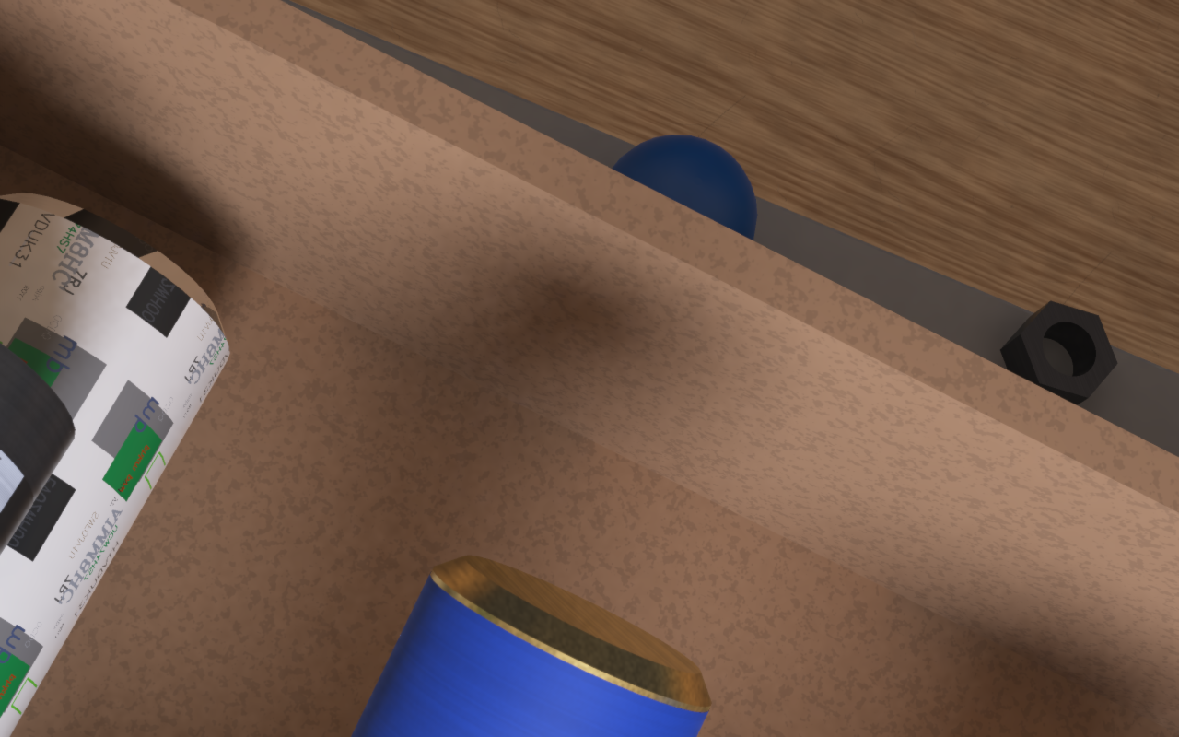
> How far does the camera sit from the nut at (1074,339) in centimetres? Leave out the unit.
48.0
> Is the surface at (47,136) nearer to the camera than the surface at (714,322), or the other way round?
surface at (714,322)
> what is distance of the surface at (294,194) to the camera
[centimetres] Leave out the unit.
38.6
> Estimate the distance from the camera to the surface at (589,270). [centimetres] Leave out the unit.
35.6
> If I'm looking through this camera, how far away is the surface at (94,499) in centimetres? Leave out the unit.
35.9
